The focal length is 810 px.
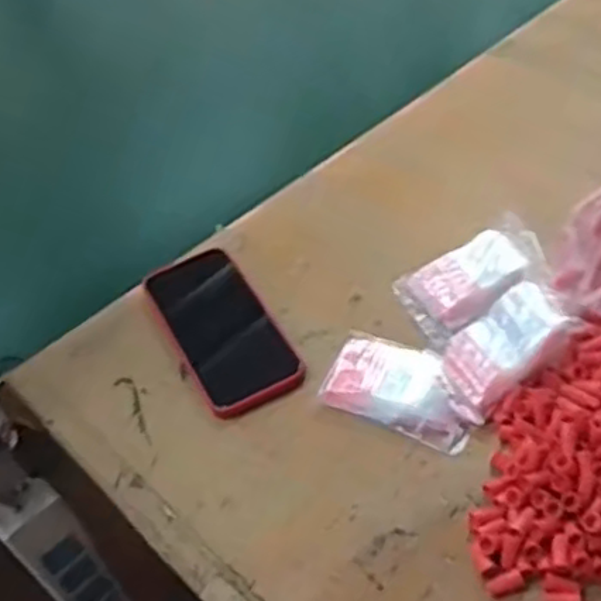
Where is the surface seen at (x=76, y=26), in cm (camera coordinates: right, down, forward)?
(-41.1, -50.7, 157.4)

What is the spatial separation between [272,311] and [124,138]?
98.3 centimetres

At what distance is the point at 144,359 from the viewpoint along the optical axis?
673 mm

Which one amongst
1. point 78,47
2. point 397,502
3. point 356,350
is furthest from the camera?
point 78,47

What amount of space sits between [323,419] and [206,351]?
12.0 cm

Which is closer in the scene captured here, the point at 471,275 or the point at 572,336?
the point at 572,336

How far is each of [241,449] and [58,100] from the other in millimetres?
1129

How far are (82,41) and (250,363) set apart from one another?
1122 millimetres

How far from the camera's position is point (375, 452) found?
1.918 ft

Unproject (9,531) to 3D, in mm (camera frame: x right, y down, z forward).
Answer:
(-242, 193, 690)

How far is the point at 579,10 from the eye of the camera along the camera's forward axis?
0.94 meters

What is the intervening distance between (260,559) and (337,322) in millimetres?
216

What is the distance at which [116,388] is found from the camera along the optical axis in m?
0.66

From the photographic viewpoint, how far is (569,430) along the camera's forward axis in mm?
536

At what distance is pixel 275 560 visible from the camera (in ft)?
1.77

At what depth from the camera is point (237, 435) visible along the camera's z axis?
615 mm

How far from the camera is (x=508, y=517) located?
1.724ft

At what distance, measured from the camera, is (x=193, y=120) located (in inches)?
62.62

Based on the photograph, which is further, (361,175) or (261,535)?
(361,175)

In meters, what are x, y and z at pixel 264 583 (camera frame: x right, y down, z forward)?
(-0.024, 0.187, 0.531)

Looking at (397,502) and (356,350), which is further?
(356,350)

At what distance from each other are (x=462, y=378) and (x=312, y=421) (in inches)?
4.62

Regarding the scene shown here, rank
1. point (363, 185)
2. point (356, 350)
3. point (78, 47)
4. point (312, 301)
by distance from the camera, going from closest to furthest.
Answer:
point (356, 350)
point (312, 301)
point (363, 185)
point (78, 47)
